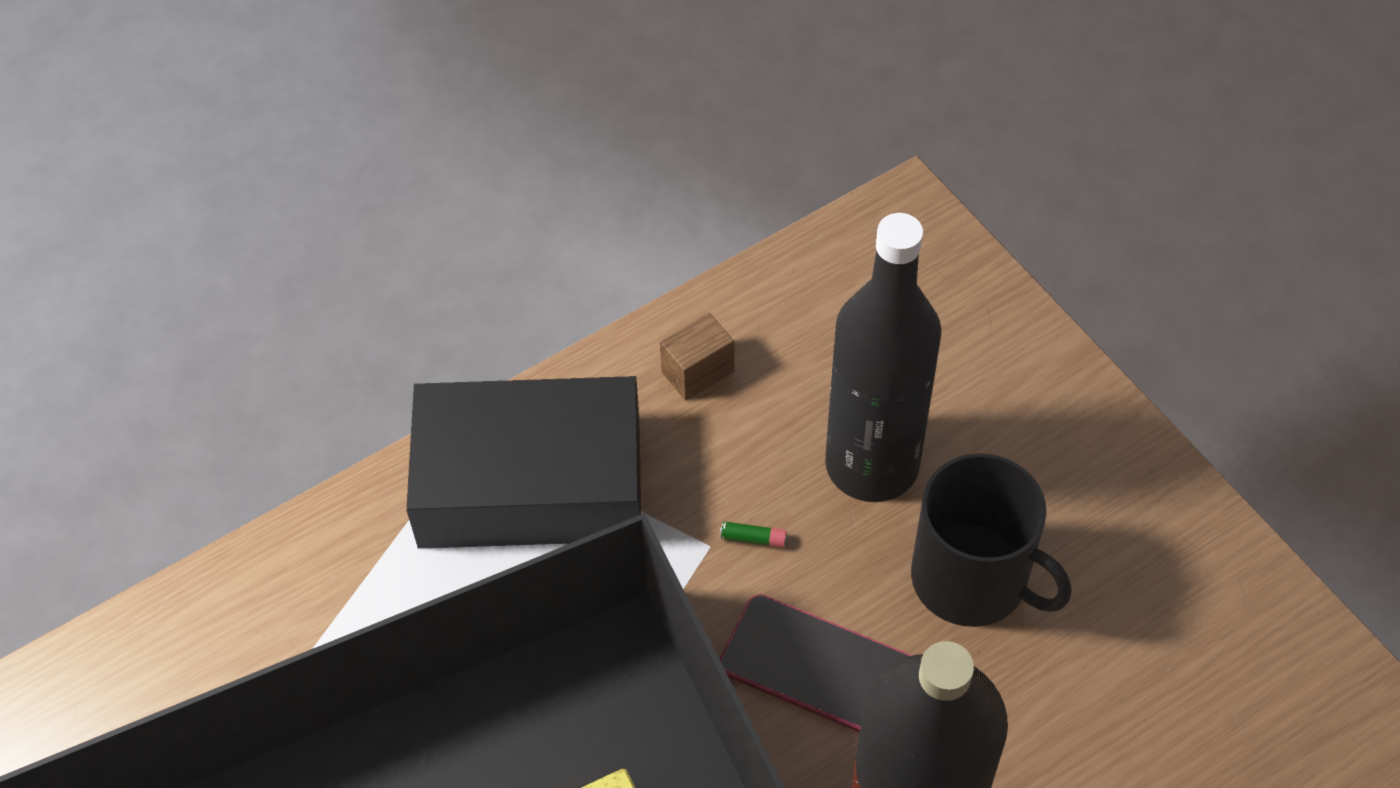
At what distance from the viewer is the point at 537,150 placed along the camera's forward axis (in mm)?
2555

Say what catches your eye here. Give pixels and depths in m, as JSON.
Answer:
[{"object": "block", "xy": [697, 356], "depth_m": 1.523}, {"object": "mug", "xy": [982, 525], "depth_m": 1.483}]

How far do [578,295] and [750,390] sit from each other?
89.5 centimetres

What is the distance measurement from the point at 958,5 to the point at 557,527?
4.811ft

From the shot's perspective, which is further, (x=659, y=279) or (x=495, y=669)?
(x=659, y=279)

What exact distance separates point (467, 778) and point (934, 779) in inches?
15.80

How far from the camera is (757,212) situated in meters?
2.493

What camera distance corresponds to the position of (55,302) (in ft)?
7.976

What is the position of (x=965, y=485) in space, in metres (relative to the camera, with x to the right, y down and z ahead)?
(0.200, 0.069, 1.434)

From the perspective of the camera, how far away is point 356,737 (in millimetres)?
1398

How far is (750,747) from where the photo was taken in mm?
1290

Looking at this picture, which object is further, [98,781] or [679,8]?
[679,8]

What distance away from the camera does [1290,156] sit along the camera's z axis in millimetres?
2530

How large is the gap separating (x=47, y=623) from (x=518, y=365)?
0.630 meters

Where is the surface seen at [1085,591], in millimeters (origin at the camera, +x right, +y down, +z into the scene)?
(295, 151, 1457)

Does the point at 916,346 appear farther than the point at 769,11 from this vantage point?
No

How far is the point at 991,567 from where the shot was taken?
1.361 meters

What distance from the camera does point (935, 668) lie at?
1087 millimetres
